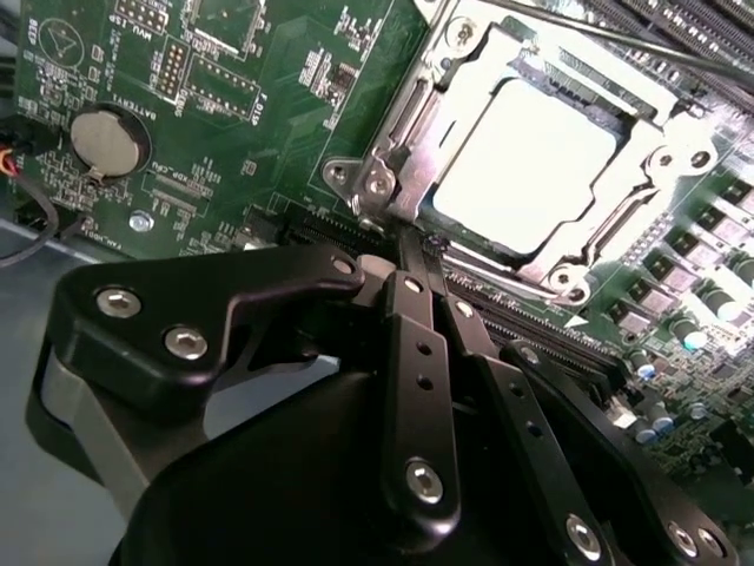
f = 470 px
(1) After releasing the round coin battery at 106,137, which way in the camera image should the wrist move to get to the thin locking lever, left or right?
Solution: right
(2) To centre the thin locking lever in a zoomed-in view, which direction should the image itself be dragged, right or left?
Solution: left
